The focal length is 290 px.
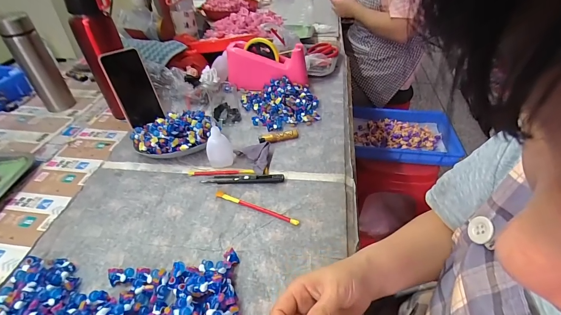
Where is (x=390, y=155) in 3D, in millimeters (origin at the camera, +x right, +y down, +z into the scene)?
(350, -6, 930)

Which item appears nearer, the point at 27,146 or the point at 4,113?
the point at 27,146

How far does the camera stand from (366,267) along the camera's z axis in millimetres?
307

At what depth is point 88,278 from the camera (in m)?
0.388

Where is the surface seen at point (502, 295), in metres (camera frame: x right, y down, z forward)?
(0.161, 0.100, 0.210)

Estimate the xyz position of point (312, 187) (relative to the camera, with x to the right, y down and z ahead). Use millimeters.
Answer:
(55, 50, 493)

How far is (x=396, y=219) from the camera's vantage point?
1.169m

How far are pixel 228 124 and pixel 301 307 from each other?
0.444m

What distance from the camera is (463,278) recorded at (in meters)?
0.247

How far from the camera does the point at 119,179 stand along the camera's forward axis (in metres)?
0.528

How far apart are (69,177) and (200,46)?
442 millimetres

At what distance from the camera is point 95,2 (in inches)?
22.30

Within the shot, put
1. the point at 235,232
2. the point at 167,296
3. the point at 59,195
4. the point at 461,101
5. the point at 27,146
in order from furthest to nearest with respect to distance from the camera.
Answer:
the point at 461,101, the point at 27,146, the point at 59,195, the point at 235,232, the point at 167,296

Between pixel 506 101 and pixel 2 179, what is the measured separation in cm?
266.1

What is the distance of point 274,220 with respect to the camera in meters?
0.442

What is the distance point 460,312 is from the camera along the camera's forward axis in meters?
0.241

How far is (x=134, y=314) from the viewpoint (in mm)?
337

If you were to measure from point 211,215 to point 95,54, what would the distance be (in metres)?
0.433

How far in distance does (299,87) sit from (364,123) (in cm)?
47.2

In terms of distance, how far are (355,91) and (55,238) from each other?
1.051m

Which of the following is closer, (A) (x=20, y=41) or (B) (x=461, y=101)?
(A) (x=20, y=41)

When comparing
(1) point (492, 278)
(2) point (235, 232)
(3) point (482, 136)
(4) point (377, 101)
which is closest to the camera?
(1) point (492, 278)
